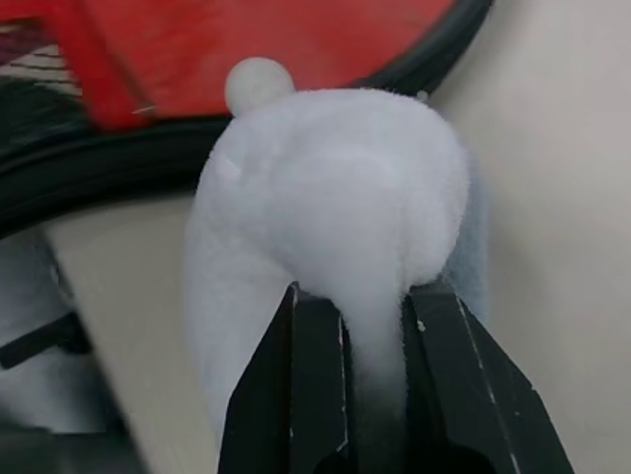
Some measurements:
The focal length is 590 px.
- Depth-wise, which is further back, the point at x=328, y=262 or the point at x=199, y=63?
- the point at x=199, y=63
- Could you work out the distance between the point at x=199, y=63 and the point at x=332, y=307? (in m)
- approximately 0.114m
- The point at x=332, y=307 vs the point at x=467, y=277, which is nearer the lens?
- the point at x=332, y=307
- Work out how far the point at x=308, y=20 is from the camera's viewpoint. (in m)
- approximately 0.176m
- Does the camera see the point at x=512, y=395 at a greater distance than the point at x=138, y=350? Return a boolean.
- false
